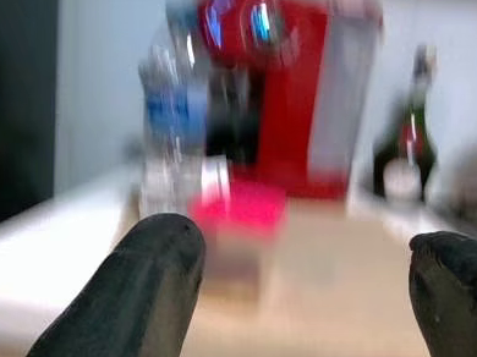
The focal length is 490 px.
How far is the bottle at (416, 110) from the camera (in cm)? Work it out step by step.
Physical size ≈ 24.0 cm
Opposite edges: (393, 200), (432, 49)
Size in pixels = √((432 - 393)² + (200 - 49)²) = 156 px
Distance = focal length · physical size / size in pixels = 490 · 24.0 / 156 = 75.4 cm
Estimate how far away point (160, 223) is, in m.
0.092
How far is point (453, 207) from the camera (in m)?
0.752
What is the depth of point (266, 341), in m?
0.315
